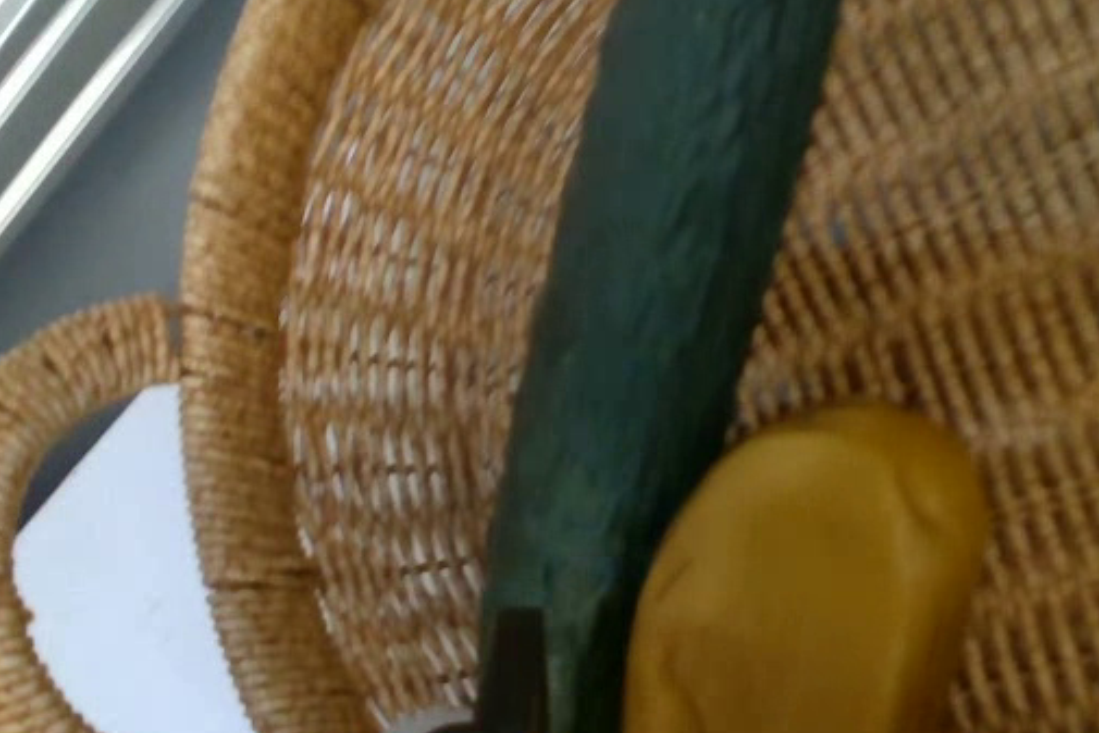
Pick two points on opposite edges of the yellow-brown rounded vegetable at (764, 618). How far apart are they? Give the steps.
Actual size ≈ 5.3 cm
Edges: (643, 589), (958, 665)
Size in the image = √((958 - 643)² + (665 - 589)²) = 324 px
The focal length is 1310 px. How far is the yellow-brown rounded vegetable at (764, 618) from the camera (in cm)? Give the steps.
Distance from the camera = focal length × actual size / size in the image = 1310 × 5.3 / 324 = 21.4 cm
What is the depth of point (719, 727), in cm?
21.4
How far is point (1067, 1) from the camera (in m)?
0.256
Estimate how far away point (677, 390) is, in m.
0.226
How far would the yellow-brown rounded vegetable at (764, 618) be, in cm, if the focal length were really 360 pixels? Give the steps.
Distance from the camera = focal length × actual size / size in the image = 360 × 5.3 / 324 = 5.9 cm
